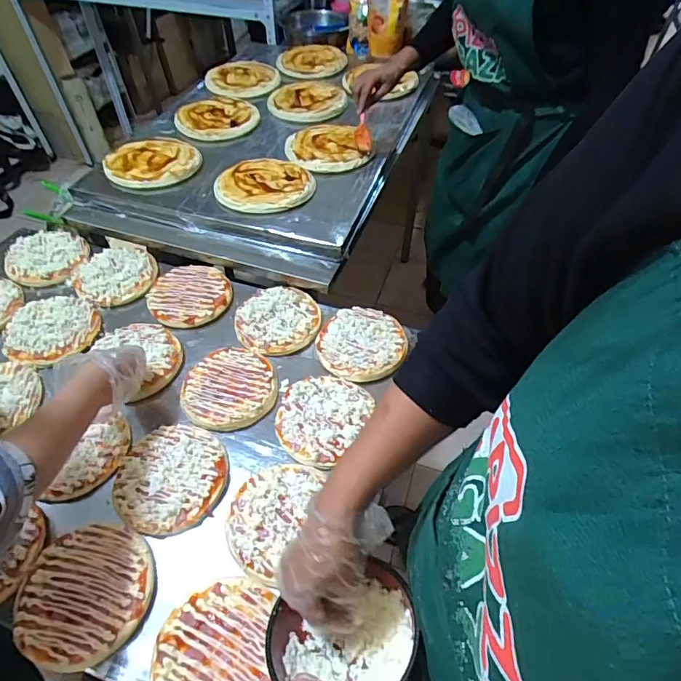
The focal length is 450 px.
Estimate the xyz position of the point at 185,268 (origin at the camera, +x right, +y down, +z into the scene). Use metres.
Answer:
(-0.305, -0.141, 0.893)

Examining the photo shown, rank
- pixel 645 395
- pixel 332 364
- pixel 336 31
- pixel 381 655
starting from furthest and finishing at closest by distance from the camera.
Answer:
1. pixel 336 31
2. pixel 332 364
3. pixel 381 655
4. pixel 645 395

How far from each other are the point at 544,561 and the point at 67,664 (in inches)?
22.08

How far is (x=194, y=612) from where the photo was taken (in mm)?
520

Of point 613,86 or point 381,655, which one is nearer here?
point 381,655

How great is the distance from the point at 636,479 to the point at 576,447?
2.2 cm

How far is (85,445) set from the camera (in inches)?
25.56

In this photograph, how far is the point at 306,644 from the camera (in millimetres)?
469

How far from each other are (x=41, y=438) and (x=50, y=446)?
0.042 feet

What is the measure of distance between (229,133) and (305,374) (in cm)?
71.3

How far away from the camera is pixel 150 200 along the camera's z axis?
3.133ft

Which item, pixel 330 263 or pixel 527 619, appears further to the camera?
pixel 330 263

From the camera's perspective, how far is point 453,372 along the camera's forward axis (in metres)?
0.374

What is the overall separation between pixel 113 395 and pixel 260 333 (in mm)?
261

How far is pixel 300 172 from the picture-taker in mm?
986

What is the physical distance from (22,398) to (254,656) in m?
0.517

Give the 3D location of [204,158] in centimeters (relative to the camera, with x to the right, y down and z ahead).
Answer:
(-32.2, -43.0, 107.1)

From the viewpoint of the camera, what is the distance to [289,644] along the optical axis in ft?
1.494

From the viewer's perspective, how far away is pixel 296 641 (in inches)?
18.12

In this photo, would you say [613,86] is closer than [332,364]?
No

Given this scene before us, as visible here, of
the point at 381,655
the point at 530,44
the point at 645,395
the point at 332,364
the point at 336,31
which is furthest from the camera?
the point at 336,31

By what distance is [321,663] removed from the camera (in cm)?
45.3

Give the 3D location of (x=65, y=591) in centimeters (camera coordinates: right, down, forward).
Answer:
(-32.4, 29.5, 53.3)
